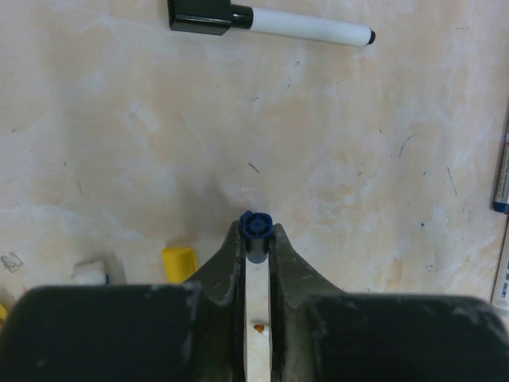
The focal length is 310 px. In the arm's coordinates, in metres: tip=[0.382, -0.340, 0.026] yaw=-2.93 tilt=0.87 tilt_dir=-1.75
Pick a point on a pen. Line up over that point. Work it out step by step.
Pen: at (257, 229)
Where the gripper would land: (253, 228)
Gap right in the image: about -0.012 m
Gap up in the image: about 0.007 m
Image right, in the arm's axes = (cos(yaw), sin(yaw)) = (cos(-2.93), sin(-2.93)) = (-0.978, -0.210)
Image up, in the arm's axes = (-sin(yaw), cos(yaw)) = (0.210, -0.978)
Move = gap right * image right + gap up * image up = -0.012 * (-0.978, -0.210) + 0.007 * (0.210, -0.978) = (0.013, -0.004) m
New position = tip + move = (0.382, -0.340) + (0.013, -0.004) = (0.395, -0.344) m
Length of the move = sqrt(0.013^2 + (-0.004)^2) = 0.014 m
Lined up to begin with (within 0.02 m)? 0.014 < 0.02, so yes
